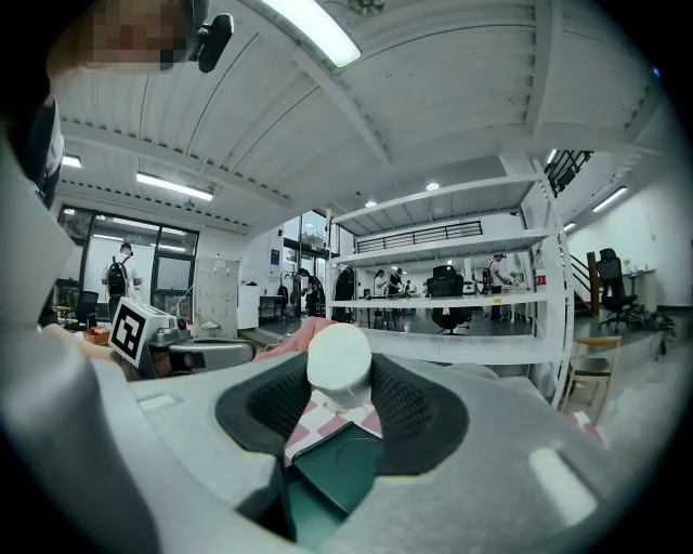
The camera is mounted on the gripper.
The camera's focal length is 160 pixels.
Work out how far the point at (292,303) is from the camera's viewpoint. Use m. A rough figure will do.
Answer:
Estimated at 4.84 metres.
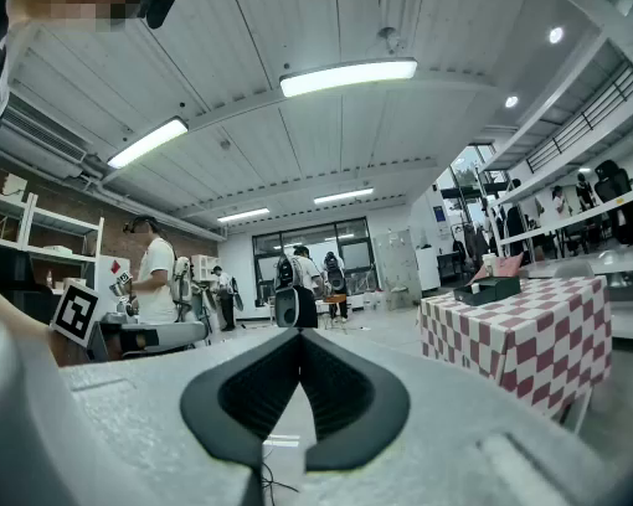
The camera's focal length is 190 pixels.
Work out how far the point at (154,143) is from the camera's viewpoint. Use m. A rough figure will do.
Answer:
Estimated at 1.35 metres.
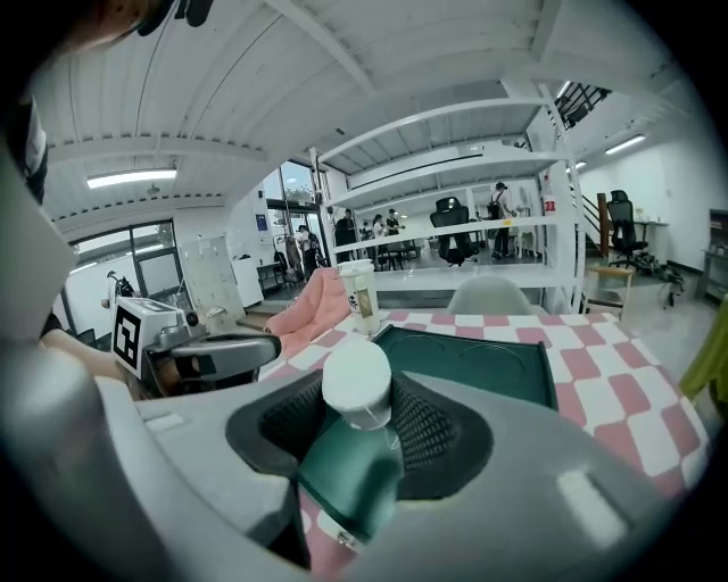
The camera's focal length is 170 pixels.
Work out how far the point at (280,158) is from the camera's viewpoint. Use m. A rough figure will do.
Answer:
Estimated at 2.25 metres.
